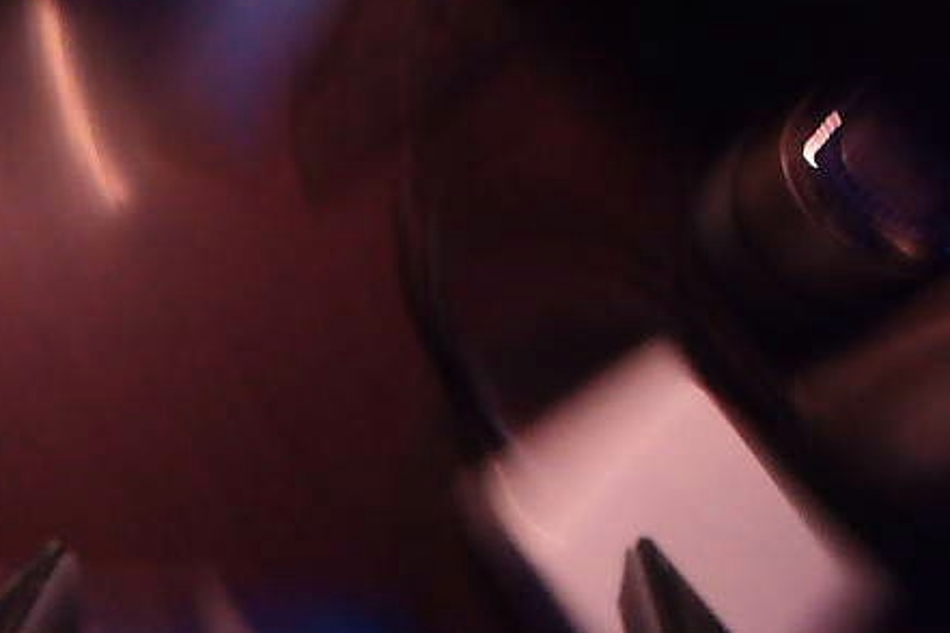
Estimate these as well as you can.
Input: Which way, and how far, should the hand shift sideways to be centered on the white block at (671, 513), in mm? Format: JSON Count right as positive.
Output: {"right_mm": 67}
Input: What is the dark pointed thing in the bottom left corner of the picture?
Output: A gripper fingertip
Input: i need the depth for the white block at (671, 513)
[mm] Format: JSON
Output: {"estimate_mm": 262}
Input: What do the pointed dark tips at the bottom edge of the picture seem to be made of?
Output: Metal or hard plastic
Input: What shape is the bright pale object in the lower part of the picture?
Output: Roughly rectangular
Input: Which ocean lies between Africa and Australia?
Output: The Indian Ocean
